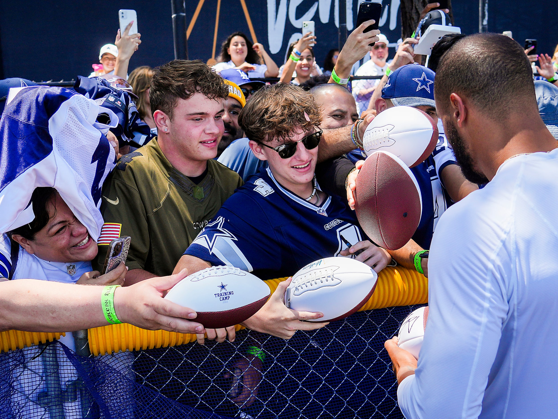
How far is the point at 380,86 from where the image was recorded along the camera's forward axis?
493 centimetres

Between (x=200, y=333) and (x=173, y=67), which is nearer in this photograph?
(x=200, y=333)

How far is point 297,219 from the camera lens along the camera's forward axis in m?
2.60

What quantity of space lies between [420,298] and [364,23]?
264cm

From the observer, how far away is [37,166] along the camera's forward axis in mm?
2018

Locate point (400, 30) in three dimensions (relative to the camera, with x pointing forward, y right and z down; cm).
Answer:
(1156, 287, -422)

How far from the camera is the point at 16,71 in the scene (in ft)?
32.6

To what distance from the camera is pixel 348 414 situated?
2.32 m

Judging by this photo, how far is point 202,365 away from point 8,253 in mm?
986

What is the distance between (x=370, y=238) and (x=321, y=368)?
2.13 feet

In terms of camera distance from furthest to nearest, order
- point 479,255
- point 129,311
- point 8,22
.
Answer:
1. point 8,22
2. point 129,311
3. point 479,255

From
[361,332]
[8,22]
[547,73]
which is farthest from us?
[8,22]

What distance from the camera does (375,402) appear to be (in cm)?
235

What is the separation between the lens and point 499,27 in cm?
1221

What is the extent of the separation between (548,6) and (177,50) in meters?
11.3

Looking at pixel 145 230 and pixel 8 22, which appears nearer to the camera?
pixel 145 230

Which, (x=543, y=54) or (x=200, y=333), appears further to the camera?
(x=543, y=54)

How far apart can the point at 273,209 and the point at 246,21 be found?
361 inches

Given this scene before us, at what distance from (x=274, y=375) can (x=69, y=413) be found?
84cm

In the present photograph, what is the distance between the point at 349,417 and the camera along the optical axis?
2326 millimetres

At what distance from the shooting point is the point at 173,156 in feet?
9.75

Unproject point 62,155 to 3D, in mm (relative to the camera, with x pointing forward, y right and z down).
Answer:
(2149, -960, -240)

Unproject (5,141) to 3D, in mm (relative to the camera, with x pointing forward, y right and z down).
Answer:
(2038, -1148, -285)
